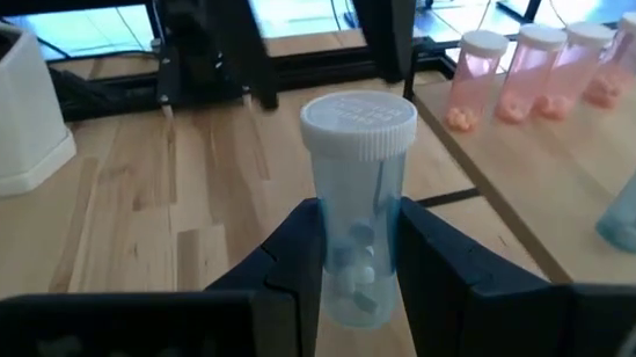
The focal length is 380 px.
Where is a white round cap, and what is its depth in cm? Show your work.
Location: (358, 123)
Edges: (301, 125), (416, 125)
Apparent size = 416 − 301 = 115 px
Physical size ≈ 2.6 cm
Depth = focal length × physical size / apparent size = 380 × 2.6 / 115 = 8.6 cm
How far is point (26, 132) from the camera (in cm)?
37.2
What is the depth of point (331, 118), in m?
0.088
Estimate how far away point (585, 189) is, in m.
0.212
